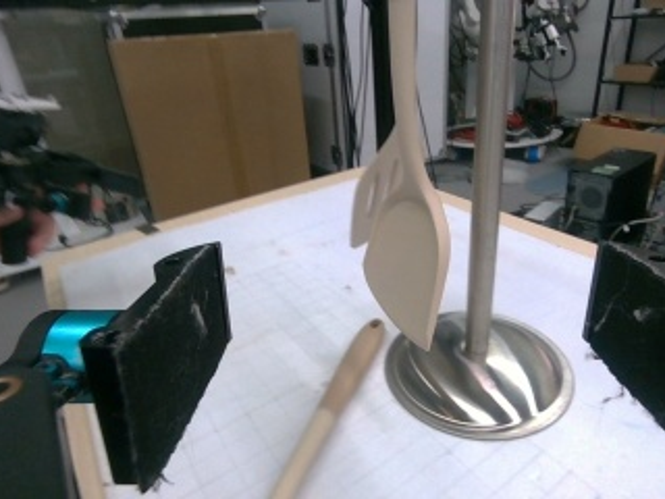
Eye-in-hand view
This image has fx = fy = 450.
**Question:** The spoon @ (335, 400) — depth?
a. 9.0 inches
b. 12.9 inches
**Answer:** b. 12.9 inches

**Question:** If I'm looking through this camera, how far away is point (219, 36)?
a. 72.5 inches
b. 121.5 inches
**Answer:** a. 72.5 inches

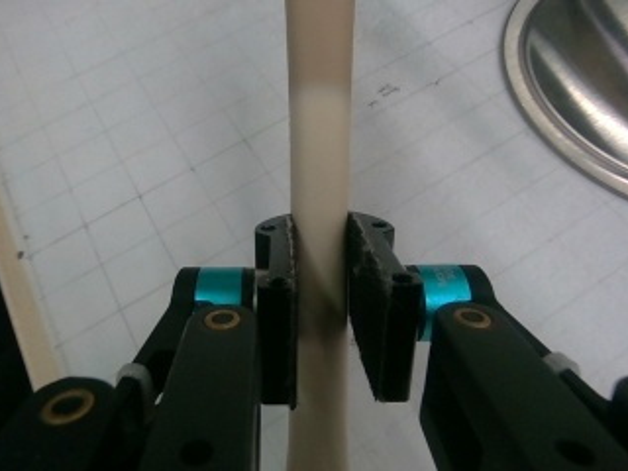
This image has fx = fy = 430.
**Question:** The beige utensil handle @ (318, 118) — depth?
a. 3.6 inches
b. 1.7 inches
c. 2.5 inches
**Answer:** a. 3.6 inches

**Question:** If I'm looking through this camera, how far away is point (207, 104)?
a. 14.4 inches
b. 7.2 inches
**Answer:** b. 7.2 inches

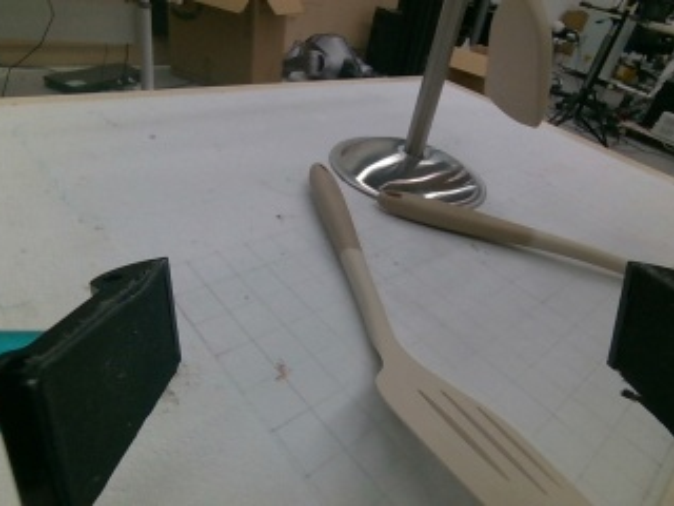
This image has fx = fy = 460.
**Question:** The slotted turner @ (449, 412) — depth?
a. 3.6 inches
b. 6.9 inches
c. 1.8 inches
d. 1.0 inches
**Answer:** b. 6.9 inches

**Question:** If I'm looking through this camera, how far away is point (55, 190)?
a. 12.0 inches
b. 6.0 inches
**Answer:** a. 12.0 inches

